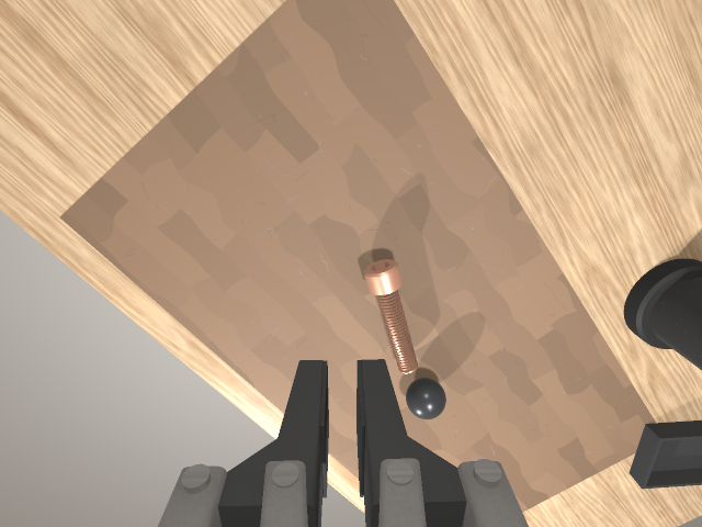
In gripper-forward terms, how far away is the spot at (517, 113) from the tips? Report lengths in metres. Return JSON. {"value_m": 0.250}
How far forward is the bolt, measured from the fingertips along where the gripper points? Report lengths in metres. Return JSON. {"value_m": 0.220}
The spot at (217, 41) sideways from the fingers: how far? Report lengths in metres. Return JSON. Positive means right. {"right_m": -0.088}
